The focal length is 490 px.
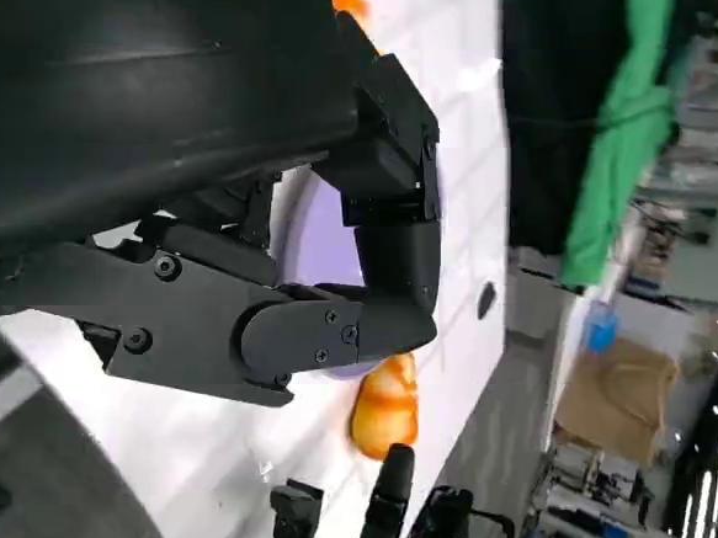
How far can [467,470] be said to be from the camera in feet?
10.210

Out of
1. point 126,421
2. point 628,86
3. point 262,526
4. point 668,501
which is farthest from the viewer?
point 668,501

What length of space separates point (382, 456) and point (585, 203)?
59.4 centimetres

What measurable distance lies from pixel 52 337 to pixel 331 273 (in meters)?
0.191

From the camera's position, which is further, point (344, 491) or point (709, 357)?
point (709, 357)

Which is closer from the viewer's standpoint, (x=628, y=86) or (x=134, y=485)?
(x=134, y=485)

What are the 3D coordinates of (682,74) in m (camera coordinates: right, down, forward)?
(0.724, -0.438, 1.061)

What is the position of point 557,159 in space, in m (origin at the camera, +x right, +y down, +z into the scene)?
(0.323, -0.180, 0.784)

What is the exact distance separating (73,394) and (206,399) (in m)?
0.080

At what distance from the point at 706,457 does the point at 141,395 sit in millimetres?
5736

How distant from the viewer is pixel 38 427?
85.8 centimetres

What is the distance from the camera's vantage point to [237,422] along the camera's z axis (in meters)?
0.303

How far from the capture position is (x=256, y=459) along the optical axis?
1.081 ft

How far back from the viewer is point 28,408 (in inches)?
32.93

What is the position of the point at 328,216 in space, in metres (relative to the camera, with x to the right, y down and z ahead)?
(-0.021, -0.036, 0.333)

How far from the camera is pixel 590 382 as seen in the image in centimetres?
122.8

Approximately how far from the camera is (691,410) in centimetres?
491.8

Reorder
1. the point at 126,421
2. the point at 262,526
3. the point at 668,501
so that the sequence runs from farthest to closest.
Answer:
the point at 668,501
the point at 262,526
the point at 126,421

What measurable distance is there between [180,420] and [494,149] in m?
0.471

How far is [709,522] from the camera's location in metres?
4.112

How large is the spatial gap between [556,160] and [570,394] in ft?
2.312

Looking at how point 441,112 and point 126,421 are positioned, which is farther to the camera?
point 441,112

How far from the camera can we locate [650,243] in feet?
16.938
